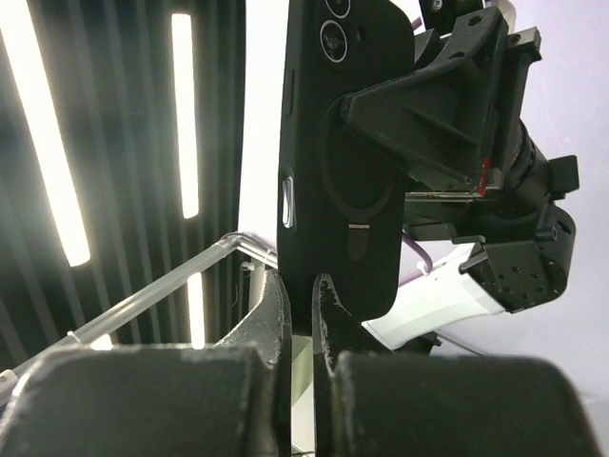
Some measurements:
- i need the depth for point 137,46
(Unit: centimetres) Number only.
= 204.6
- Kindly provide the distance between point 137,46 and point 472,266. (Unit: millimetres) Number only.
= 2303
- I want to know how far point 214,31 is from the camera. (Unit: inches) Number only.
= 95.2
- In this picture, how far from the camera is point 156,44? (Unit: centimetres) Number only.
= 213.0
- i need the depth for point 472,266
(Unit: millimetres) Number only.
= 315
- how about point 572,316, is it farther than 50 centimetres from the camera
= yes
